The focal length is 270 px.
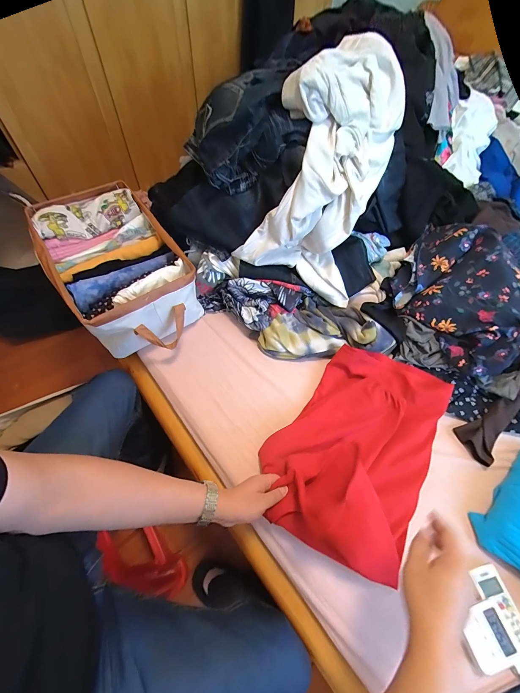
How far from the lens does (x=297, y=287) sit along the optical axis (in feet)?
2.484

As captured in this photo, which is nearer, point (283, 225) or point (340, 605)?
point (340, 605)

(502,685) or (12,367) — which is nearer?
(502,685)

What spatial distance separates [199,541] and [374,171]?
121.8 centimetres

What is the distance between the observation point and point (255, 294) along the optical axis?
29.68 inches

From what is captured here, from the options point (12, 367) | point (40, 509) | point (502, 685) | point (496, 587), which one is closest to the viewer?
point (40, 509)

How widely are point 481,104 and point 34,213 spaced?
61.48 inches

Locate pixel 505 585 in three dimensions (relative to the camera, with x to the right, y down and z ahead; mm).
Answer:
(438, 427, 483)

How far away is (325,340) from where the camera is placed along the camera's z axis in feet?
2.391

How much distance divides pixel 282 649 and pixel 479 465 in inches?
21.17

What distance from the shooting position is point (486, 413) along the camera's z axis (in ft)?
2.176

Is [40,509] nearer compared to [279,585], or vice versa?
[40,509]

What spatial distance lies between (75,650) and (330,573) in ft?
1.279

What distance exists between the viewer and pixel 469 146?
0.978 meters

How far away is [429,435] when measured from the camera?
623 mm

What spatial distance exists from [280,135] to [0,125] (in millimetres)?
1703

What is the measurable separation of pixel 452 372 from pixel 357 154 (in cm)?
58.5

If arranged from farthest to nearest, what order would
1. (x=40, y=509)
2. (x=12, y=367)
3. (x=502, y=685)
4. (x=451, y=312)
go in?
1. (x=12, y=367)
2. (x=451, y=312)
3. (x=502, y=685)
4. (x=40, y=509)

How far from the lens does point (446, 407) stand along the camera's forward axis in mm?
650

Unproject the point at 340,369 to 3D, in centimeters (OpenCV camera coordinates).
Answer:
(21.2, 6.1, 71.2)

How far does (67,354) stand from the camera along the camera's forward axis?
122.2 cm

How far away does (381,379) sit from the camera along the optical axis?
682 mm

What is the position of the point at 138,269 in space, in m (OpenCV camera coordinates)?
(-0.324, -0.204, 0.720)
